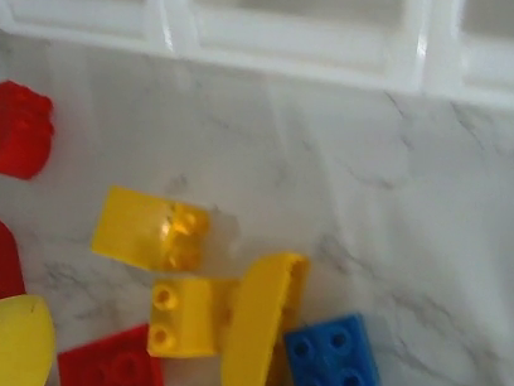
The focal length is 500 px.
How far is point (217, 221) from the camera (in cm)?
24.9
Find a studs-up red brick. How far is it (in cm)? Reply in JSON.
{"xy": [14, 114], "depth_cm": 26.6}
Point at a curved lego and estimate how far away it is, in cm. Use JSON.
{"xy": [272, 284], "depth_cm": 20.0}
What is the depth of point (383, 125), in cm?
23.9
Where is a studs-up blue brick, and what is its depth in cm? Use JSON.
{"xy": [331, 362], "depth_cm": 19.7}
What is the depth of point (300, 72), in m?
0.226
